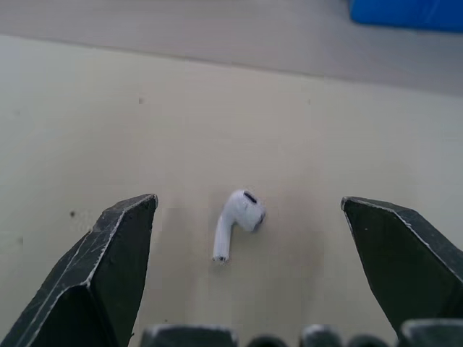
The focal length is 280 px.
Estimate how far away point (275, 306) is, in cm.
9.8
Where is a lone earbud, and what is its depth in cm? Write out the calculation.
Position in the image: (238, 220)
Edges: (212, 258), (254, 196)
Apparent size = sqrt((254 - 212)^2 + (258 - 196)^2) = 75 px
Actual size: about 3.1 cm
Distance = focal length * actual size / apparent size = 280 * 3.1 / 75 = 11.6 cm
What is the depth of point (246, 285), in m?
0.102
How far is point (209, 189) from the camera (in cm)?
12.5
